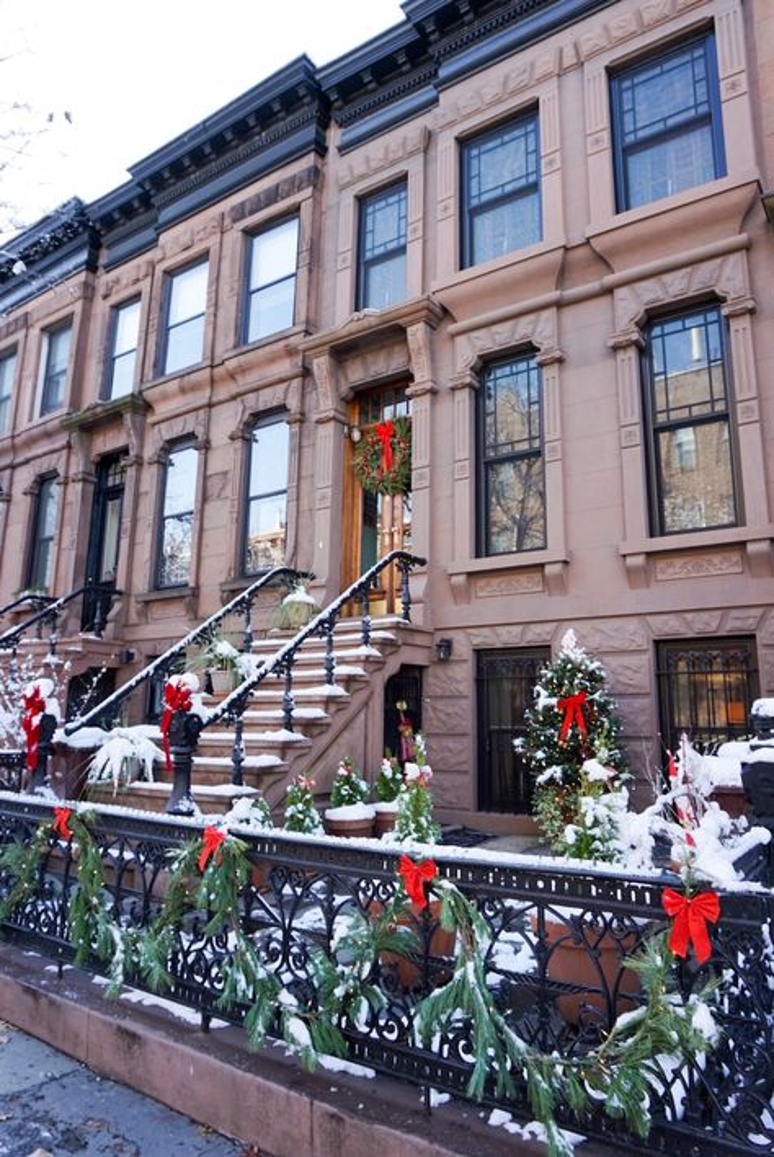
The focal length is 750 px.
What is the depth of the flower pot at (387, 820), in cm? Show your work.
Opposite edges: (382, 801), (382, 836)
Physical size ≈ 31.5 cm
Size in the image = 836 - 801 = 35 px
Distance from the camera = focal length × physical size / size in the image = 750 × 31.5 / 35 = 675.0 cm
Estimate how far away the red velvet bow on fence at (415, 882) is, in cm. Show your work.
Opposite edges: (420, 860), (420, 910)
Physical size ≈ 19.2 cm
Size in the image = 910 - 860 = 50 px
Distance from the camera = focal length × physical size / size in the image = 750 × 19.2 / 50 = 288.0 cm
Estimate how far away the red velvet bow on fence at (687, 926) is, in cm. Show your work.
Opposite edges: (699, 891), (699, 965)
Physical size ≈ 23.2 cm
Size in the image = 965 - 891 = 74 px
Distance from the camera = focal length × physical size / size in the image = 750 × 23.2 / 74 = 235.1 cm
